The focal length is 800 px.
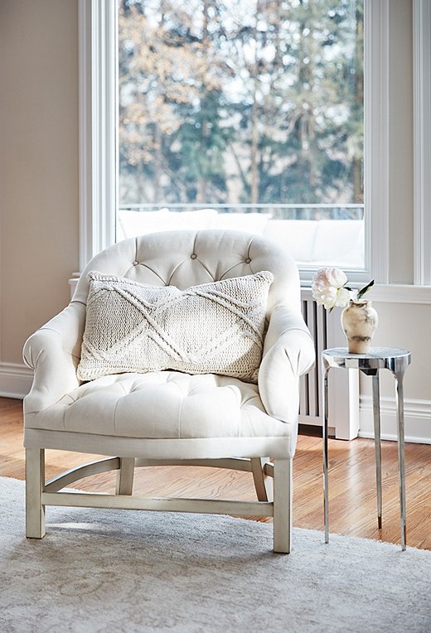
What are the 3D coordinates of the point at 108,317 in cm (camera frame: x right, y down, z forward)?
(-35, 0, 260)

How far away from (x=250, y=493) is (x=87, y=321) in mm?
831

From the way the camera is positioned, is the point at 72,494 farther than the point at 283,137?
No

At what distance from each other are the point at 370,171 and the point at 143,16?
62.9 inches

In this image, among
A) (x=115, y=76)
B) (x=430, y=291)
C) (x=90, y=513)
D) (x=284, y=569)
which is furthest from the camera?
(x=115, y=76)

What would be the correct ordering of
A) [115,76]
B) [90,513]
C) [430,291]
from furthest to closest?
1. [115,76]
2. [430,291]
3. [90,513]

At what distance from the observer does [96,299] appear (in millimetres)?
2682

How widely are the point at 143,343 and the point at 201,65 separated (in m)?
2.12

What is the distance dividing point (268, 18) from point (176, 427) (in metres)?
2.53

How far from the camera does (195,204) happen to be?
4238 millimetres

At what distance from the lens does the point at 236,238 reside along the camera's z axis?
9.47ft

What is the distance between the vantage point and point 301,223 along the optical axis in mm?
3963

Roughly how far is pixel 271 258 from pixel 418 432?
1228 millimetres

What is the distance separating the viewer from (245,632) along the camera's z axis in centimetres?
180

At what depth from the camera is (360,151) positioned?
12.4 ft

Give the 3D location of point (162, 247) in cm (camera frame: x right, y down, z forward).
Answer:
(-20, -25, 293)

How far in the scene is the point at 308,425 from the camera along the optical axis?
151 inches

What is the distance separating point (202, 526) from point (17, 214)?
263 centimetres

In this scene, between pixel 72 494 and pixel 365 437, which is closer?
pixel 72 494

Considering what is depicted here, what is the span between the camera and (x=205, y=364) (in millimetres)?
2547

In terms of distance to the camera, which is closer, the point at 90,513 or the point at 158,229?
the point at 90,513

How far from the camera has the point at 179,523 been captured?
2.49 metres

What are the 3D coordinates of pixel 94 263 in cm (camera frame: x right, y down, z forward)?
(-44, -20, 294)
